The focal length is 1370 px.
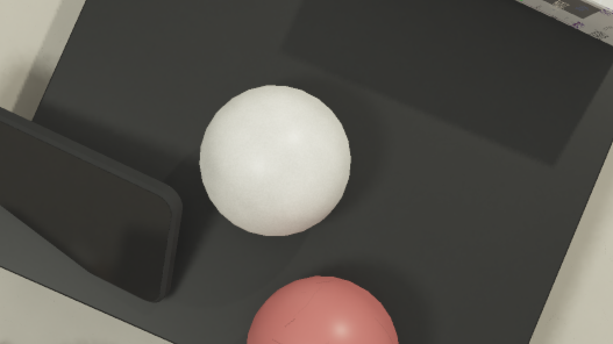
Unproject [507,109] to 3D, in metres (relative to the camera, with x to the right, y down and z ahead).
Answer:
(0.094, -0.029, 0.644)

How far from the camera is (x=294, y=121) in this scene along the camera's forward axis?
582mm

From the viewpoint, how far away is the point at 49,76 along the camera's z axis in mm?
703

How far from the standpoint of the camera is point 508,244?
639 mm

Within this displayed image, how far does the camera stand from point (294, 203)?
1.912ft

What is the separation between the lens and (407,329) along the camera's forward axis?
0.64 m

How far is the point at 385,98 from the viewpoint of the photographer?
2.116ft

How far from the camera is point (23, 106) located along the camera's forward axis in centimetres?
70.2

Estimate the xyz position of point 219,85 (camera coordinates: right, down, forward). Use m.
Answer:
(-0.041, -0.041, 0.645)

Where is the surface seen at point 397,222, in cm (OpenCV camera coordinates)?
(4.2, 2.3, 64.0)

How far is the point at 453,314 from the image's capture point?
0.64 metres

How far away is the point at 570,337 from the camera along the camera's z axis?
0.69 meters
